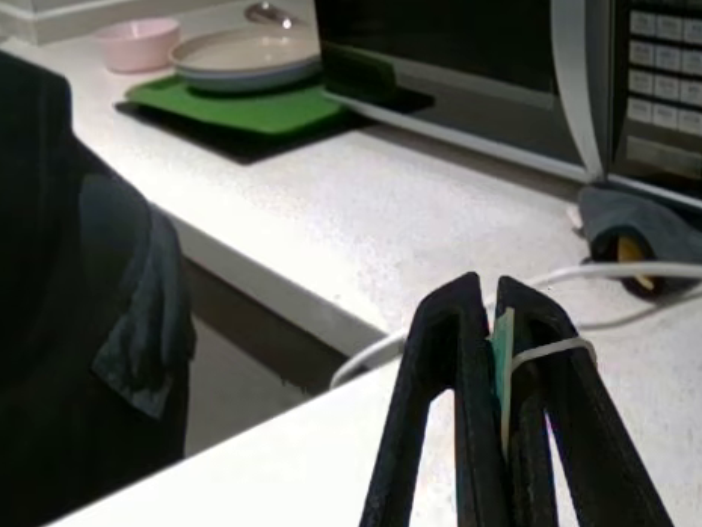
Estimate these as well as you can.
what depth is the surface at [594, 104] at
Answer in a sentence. From where the picture was taken, the surface at [594, 104] is about 681 mm away.
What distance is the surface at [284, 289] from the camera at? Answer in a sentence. In camera coordinates, the surface at [284, 289] has a depth of 715 mm.
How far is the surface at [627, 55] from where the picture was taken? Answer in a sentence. The distance between the lens and the surface at [627, 55] is 661 mm.
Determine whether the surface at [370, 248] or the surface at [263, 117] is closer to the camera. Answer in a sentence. Measured from the camera, the closer of the surface at [370, 248] and the surface at [263, 117] is the surface at [370, 248].
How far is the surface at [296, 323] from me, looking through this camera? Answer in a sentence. The camera depth at the surface at [296, 323] is 717 mm.
